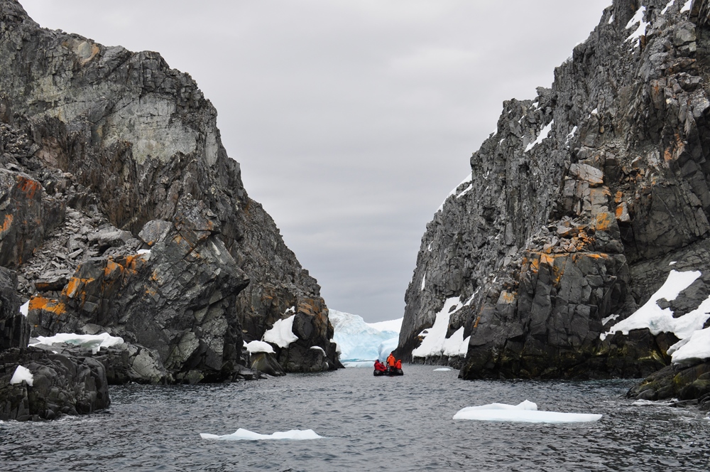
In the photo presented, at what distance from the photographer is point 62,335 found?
55156 mm

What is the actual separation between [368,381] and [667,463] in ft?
183

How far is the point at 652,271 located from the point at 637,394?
111 feet

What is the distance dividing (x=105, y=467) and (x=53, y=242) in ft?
193

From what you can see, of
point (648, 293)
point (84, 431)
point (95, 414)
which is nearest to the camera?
point (84, 431)

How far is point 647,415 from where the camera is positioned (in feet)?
102

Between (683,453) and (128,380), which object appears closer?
(683,453)

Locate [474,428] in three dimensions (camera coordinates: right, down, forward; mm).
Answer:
(5603, 9027, 29797)

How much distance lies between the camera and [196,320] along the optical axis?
65812 mm

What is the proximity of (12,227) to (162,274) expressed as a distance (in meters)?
18.3

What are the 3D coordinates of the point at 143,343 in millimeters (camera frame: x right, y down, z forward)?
(-20676, 10529, 62281)

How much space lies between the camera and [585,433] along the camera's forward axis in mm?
27234

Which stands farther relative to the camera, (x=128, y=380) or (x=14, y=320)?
(x=128, y=380)

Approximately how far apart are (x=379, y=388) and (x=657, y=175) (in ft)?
129

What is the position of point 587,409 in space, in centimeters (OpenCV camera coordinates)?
(1286, 960, 3519)

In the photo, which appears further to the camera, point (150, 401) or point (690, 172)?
point (690, 172)

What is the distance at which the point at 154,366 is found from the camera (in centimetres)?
5712

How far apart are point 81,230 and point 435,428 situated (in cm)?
5976

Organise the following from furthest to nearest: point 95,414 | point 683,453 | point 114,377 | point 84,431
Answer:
point 114,377, point 95,414, point 84,431, point 683,453

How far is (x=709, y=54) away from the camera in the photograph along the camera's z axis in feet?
239

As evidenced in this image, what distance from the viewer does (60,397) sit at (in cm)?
3362

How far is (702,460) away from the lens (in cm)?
2098

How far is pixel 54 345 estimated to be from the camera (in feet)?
153
